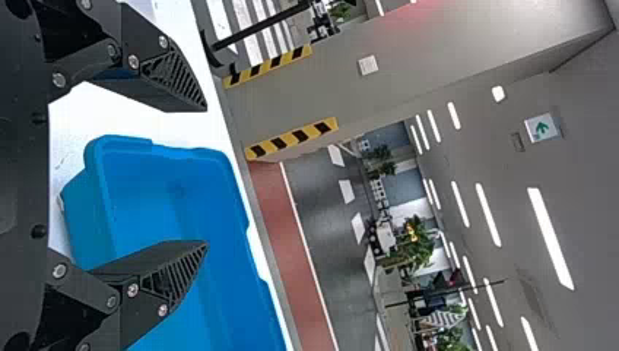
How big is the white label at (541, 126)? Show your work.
Actual size: about 23.3 cm
Edge pixels: (539, 115), (545, 139)
Apparent size = sqrt((545 - 539)^2 + (139 - 115)^2) = 25 px
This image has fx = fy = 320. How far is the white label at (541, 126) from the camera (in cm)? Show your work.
Depth = focal length * actual size / apparent size = 320 * 23.3 / 25 = 298.2 cm
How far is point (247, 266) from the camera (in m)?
0.468
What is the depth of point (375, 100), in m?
2.374
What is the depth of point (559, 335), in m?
4.728
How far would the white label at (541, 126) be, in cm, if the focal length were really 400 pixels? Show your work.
Depth = focal length * actual size / apparent size = 400 * 23.3 / 25 = 372.8 cm
